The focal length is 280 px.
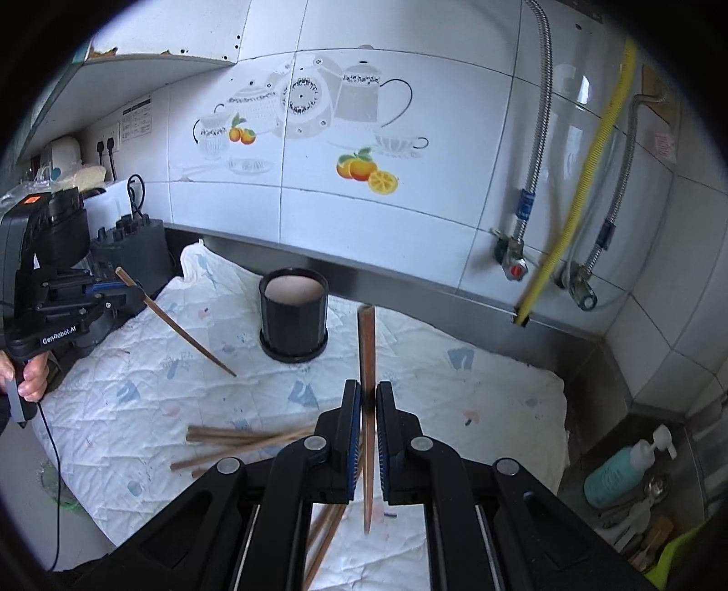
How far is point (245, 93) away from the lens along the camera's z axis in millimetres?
339

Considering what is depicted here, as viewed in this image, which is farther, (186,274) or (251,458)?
(186,274)

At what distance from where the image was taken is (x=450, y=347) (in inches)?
17.41

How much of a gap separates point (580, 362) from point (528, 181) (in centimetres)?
35.5

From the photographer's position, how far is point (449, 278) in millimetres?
441

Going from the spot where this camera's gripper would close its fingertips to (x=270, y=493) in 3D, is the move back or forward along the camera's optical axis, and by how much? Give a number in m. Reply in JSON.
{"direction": "back", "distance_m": 0.079}

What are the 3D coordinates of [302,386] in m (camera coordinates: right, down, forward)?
(-0.090, 0.104, 0.383)

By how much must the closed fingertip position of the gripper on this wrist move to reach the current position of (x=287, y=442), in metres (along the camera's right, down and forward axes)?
(-0.096, 0.121, 0.179)

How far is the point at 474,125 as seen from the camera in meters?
0.300

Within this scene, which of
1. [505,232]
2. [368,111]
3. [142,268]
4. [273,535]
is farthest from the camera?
[142,268]

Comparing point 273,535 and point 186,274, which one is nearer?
point 273,535

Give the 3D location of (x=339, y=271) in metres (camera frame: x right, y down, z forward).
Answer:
(-0.044, -0.071, 0.460)

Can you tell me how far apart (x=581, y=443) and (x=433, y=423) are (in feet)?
0.960

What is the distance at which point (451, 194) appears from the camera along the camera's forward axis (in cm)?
36.7

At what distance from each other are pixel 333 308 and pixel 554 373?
441 millimetres

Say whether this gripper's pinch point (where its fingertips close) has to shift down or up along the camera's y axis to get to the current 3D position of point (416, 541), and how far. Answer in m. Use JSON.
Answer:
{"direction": "down", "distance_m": 0.209}

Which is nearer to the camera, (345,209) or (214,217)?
(345,209)

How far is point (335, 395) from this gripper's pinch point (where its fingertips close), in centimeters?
26.8

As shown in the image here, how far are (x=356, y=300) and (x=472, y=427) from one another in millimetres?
281

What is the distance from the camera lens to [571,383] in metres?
0.436

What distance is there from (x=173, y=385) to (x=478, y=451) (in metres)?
0.445

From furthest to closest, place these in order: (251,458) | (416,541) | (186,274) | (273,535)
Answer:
(186,274), (251,458), (416,541), (273,535)

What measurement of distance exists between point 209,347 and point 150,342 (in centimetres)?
12.5

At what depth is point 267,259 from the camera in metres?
0.488

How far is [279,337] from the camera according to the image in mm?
393

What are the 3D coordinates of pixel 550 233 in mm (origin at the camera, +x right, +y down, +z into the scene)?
(282, -123, 346)

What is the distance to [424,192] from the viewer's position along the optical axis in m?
0.379
